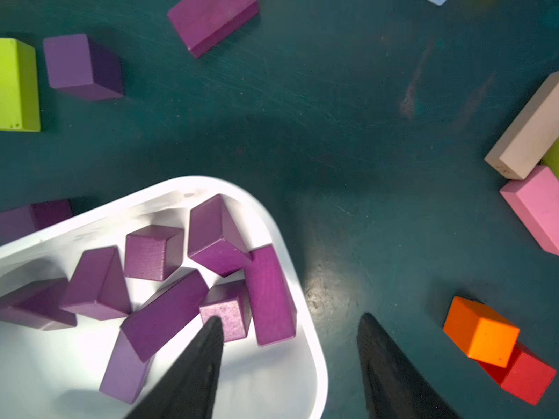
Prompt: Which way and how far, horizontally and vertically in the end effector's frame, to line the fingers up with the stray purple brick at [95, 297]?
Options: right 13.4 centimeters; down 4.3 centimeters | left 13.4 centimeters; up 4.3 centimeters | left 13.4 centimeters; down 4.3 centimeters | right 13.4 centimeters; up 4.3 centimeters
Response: left 13.4 centimeters; down 4.3 centimeters

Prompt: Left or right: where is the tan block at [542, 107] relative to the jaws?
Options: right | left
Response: right

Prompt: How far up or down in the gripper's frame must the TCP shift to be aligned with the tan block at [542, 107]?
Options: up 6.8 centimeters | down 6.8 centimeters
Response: up 6.8 centimeters

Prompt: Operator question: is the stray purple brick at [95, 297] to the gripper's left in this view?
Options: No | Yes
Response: Yes

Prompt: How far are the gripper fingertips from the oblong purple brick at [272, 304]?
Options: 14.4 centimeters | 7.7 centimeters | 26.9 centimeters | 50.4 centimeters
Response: 7.7 centimeters

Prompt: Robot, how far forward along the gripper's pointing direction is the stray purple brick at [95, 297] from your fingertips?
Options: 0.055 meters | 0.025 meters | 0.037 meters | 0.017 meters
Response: 0.055 meters

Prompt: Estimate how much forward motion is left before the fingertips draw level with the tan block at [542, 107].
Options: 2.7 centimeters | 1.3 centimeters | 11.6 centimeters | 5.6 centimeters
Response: 11.6 centimeters

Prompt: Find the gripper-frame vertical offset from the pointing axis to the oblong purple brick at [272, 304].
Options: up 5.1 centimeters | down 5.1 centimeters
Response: down 5.1 centimeters

